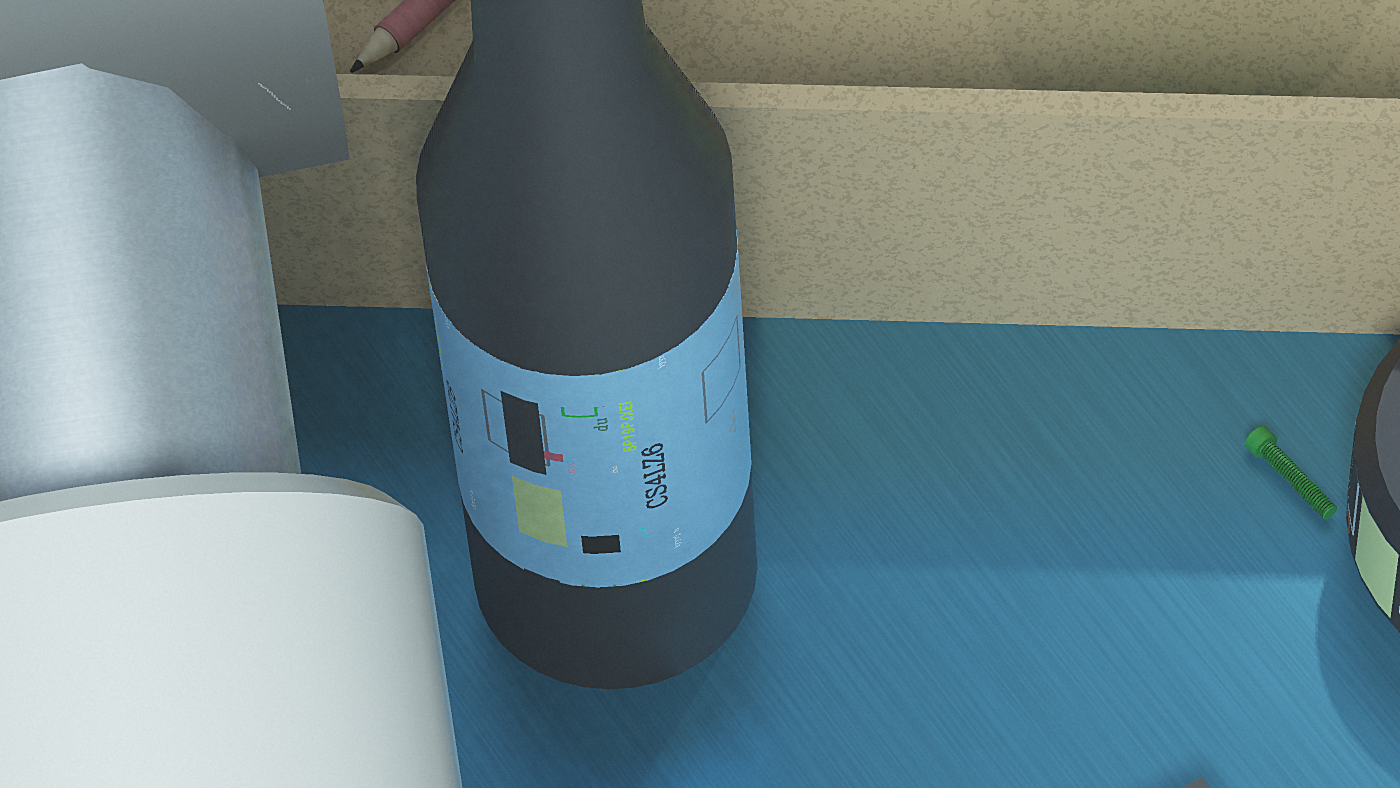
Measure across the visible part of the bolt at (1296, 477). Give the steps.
Physical span ~ 2.6 cm
Endpoints: (1251, 432), (1333, 514)
Span in the image = sqrt((1333 - 1251)**2 + (514 - 432)**2) = 116 px
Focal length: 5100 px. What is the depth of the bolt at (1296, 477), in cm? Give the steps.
Depth = focal length * physical span / span in the image = 5100 * 2.6 / 116 = 114.3 cm
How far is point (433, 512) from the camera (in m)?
1.087
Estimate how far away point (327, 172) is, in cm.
107.8
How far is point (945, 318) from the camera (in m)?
1.108
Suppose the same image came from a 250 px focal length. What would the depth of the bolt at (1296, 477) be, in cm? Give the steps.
Depth = focal length * physical span / span in the image = 250 * 2.6 / 116 = 5.6 cm
